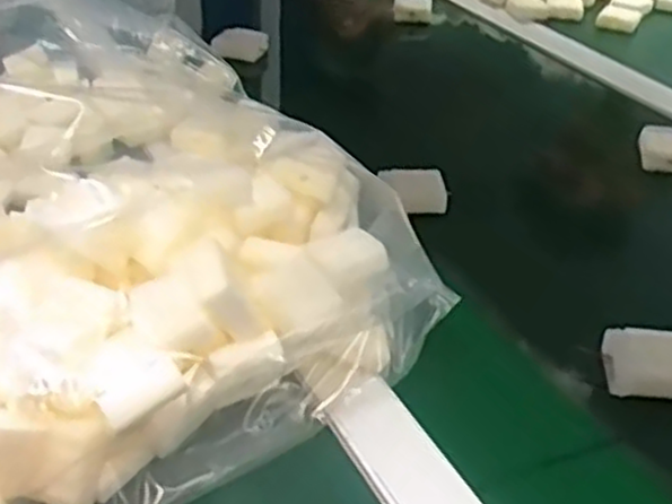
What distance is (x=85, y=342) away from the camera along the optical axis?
39.0cm

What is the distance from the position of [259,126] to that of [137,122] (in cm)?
9.5

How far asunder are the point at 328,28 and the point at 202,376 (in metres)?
1.525

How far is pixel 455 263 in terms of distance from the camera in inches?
53.92

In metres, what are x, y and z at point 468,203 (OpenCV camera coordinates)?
(0.207, -0.075, 1.345)

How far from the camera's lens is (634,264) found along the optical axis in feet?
4.318

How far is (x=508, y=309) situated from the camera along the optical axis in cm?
138.2

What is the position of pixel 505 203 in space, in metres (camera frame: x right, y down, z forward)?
(0.264, -0.075, 1.338)

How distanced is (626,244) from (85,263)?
1043 millimetres

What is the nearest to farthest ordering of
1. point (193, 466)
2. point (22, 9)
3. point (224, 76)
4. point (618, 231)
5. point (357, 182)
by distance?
point (193, 466) → point (357, 182) → point (22, 9) → point (224, 76) → point (618, 231)

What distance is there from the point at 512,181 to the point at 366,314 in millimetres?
926

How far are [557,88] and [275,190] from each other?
911mm

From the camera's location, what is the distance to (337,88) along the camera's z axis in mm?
1935

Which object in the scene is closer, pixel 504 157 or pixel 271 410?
pixel 271 410

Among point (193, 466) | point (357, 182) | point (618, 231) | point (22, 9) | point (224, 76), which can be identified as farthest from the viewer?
point (618, 231)

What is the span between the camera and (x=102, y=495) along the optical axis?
394 millimetres

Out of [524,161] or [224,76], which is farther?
[524,161]

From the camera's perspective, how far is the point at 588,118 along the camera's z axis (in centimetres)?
127.9

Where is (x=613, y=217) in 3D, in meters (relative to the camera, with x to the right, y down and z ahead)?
(0.420, -0.052, 1.306)

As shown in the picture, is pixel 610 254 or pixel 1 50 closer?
pixel 1 50

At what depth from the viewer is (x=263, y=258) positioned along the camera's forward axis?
47.2 cm

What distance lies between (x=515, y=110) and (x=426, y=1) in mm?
407

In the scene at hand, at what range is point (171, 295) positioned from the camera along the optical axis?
41.0cm
